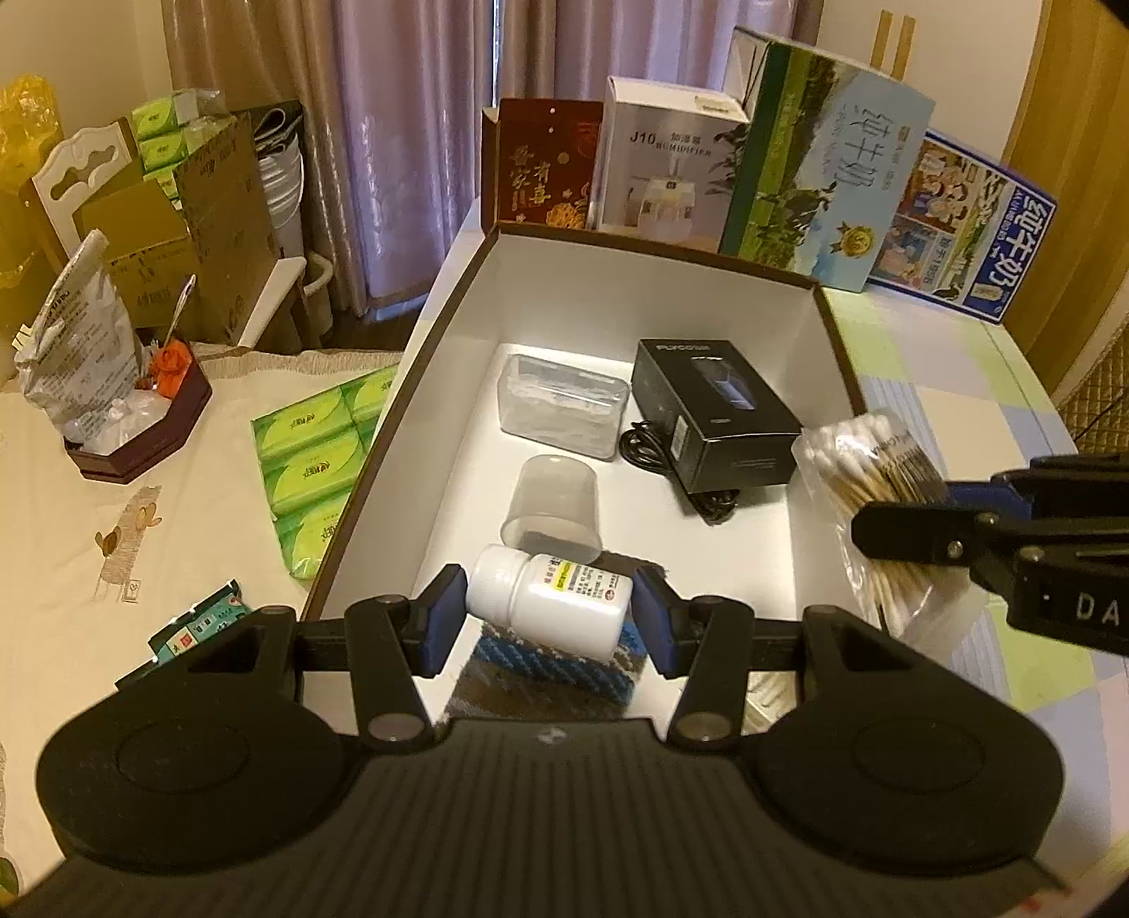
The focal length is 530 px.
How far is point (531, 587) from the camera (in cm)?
14.2
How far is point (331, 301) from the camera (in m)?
1.53
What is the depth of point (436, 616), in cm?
11.3
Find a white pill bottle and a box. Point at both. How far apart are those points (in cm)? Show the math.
White pill bottle: at (570, 606), depth ≈ 13.9 cm
Box: at (668, 157), depth ≈ 44.4 cm
Offset in the image plane ≈ 33.9 cm
Depth offset = 44.4 - 13.9 = 30.5 cm
Distance = √(offset in the image plane² + depth offset²) = √(33.9² + 30.5²) = 45.6 cm
